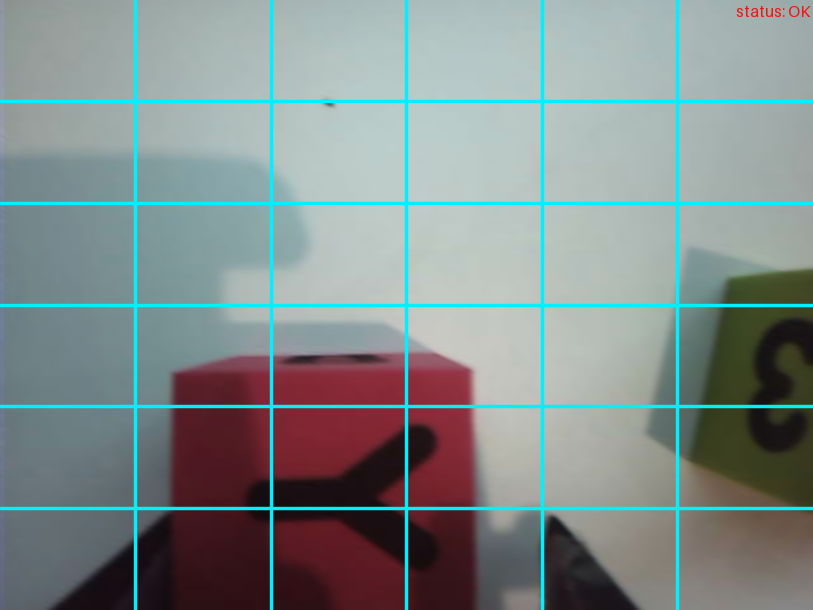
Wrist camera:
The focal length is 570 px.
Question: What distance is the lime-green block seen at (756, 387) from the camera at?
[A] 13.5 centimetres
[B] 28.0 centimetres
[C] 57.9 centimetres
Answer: [A] 13.5 centimetres

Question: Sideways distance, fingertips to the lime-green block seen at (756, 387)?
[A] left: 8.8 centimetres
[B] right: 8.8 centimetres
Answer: [B] right: 8.8 centimetres

